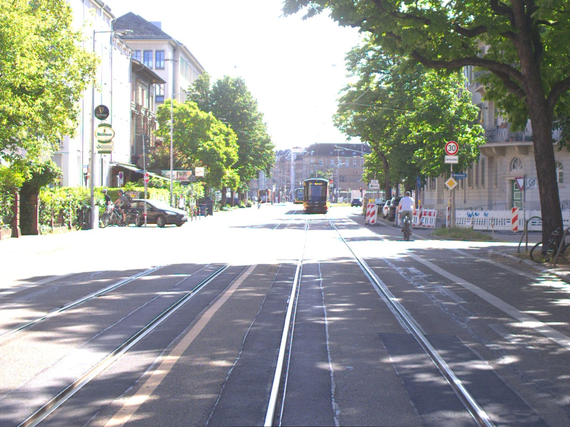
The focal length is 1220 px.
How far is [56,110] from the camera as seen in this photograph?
37.5 metres

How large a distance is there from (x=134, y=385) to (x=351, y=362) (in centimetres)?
244

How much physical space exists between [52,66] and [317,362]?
2483cm

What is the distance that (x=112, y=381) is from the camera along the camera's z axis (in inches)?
394

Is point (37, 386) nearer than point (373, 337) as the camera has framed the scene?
Yes

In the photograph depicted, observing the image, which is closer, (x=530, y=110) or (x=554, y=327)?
(x=554, y=327)

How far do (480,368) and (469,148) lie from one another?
1578 inches

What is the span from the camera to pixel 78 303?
57.0 feet

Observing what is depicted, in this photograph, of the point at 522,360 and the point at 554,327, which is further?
the point at 554,327

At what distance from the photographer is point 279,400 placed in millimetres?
9259

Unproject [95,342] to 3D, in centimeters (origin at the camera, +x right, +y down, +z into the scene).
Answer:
(-197, 134, 1272)

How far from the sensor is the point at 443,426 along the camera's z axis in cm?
817

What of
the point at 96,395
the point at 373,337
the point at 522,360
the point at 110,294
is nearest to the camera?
the point at 96,395

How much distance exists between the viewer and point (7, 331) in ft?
44.8

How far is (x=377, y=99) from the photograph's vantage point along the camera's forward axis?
7395cm

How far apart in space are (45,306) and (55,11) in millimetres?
23802

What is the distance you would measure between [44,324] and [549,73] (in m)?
19.0

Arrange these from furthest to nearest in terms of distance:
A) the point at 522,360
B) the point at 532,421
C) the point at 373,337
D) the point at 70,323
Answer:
the point at 70,323
the point at 373,337
the point at 522,360
the point at 532,421

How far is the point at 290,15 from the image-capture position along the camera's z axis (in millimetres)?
32532

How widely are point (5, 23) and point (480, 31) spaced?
13.2 metres

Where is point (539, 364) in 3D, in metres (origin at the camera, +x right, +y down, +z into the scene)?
(2.37, 1.40, 11.34)

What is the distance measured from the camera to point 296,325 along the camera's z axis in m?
14.5

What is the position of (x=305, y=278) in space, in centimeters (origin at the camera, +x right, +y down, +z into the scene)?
(40, 123, 2336)
